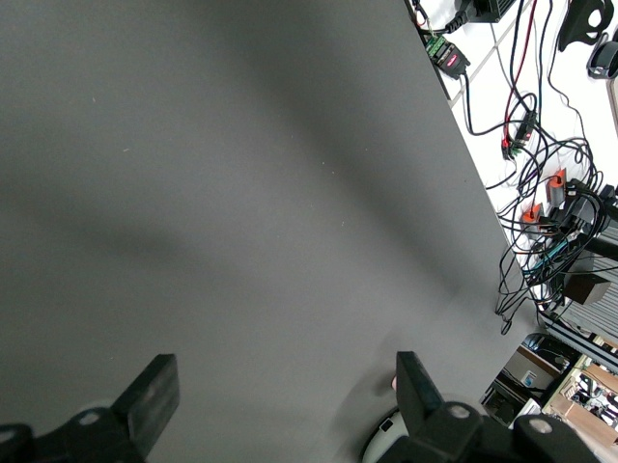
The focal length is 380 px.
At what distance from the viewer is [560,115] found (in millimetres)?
1057

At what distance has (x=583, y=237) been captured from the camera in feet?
3.79

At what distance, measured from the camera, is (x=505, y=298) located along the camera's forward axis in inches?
36.70

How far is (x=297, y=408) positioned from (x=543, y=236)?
969 millimetres

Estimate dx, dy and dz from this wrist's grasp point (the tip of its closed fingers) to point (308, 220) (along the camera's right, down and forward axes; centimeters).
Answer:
(0.6, -8.1, 29.5)

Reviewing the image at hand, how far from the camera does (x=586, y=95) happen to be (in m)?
1.10

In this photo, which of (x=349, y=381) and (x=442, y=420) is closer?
(x=442, y=420)

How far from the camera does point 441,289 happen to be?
0.78 metres

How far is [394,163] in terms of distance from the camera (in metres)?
0.52

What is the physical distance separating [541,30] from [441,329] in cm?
70.4

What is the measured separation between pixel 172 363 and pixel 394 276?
54.2cm

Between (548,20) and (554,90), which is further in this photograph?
(554,90)

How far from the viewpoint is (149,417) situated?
4.97 inches

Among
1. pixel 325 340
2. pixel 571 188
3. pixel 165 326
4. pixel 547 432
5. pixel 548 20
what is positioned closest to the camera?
pixel 547 432

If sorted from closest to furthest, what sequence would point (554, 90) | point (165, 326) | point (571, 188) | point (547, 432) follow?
1. point (547, 432)
2. point (165, 326)
3. point (554, 90)
4. point (571, 188)

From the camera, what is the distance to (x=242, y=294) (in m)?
0.44

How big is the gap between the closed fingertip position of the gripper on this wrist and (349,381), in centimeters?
58.4

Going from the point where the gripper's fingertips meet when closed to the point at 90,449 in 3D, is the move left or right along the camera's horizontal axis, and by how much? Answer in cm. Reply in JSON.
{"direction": "left", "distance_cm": 4.5}

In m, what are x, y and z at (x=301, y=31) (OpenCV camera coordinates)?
(-0.010, -0.192, 0.349)

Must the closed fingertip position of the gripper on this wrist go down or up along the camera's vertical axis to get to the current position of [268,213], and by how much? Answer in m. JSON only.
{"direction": "up", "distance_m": 0.086}

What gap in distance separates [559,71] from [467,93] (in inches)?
15.05

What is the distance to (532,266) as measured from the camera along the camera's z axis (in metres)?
1.20

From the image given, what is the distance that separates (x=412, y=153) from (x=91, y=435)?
20.18 inches

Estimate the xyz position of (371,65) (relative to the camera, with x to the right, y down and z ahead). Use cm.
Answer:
(6.7, -19.3, 42.1)

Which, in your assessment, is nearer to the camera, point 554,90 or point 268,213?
point 268,213

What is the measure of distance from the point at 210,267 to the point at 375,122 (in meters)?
0.26

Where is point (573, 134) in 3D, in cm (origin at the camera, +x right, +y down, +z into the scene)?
(81.8, -31.7, 116.2)
